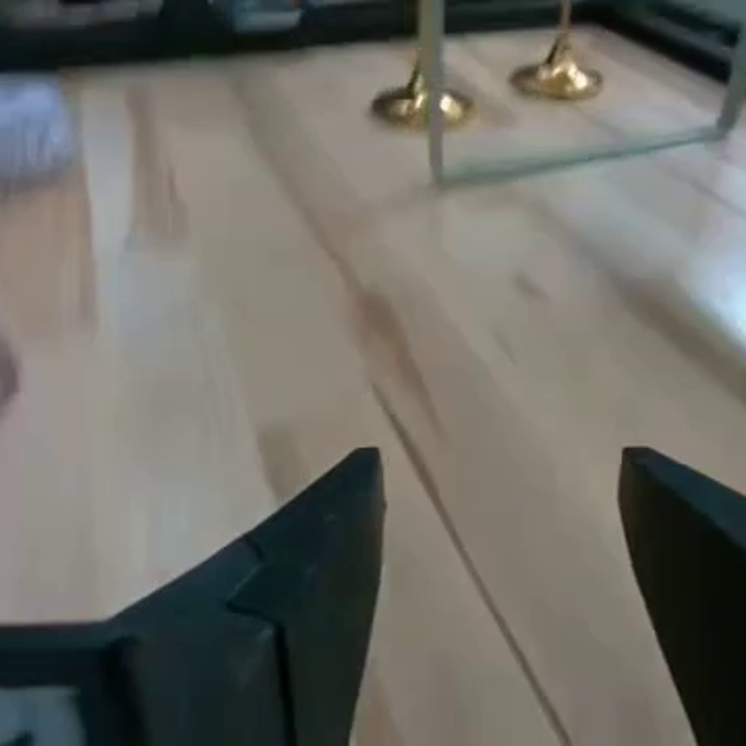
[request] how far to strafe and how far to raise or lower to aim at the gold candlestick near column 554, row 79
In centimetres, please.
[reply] right 6.2 centimeters / up 8.0 centimeters
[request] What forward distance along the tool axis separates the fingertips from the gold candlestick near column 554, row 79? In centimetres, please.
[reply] 43.2 centimeters
